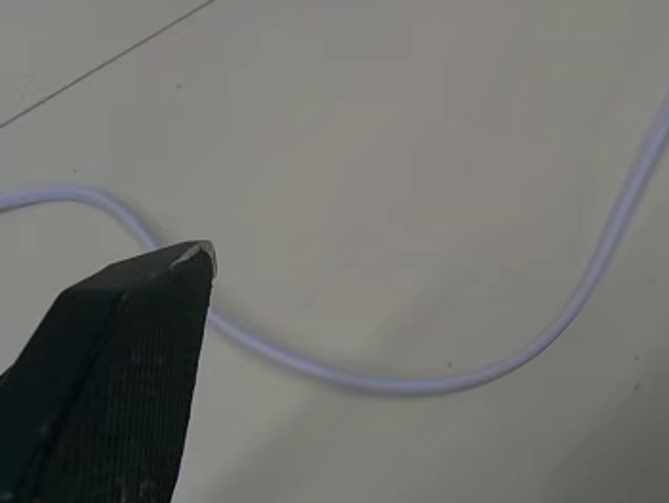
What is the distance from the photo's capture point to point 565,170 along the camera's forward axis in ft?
0.70

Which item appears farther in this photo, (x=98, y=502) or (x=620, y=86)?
(x=620, y=86)

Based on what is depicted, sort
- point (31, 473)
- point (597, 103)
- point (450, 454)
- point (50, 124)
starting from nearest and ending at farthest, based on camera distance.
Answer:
point (31, 473) < point (450, 454) < point (597, 103) < point (50, 124)

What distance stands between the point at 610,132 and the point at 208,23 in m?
0.17

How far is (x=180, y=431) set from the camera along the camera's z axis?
0.301ft

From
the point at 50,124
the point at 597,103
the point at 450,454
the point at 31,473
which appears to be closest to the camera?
the point at 31,473

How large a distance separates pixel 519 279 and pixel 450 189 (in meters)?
0.04

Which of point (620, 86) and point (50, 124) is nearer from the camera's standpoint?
point (620, 86)

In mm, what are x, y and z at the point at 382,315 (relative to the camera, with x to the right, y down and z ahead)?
(13, 17, 203)

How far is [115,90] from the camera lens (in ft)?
0.96

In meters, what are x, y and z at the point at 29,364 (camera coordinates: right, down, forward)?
(-0.027, 0.010, 0.071)

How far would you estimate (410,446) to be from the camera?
17.8 cm

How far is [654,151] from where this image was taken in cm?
20.9

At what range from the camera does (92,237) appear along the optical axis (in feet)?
0.82

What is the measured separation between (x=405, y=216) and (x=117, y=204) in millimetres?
97

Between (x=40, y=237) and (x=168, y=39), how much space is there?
0.10m

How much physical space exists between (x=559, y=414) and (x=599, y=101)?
105 mm

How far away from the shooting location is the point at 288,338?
20.7 centimetres

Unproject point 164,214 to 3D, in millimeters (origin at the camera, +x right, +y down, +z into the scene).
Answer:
(-54, -12, 247)

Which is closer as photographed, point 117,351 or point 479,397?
point 117,351

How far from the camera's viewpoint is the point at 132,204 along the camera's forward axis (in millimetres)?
254

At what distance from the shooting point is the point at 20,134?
29.3cm

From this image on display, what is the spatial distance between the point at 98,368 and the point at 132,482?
0.044ft
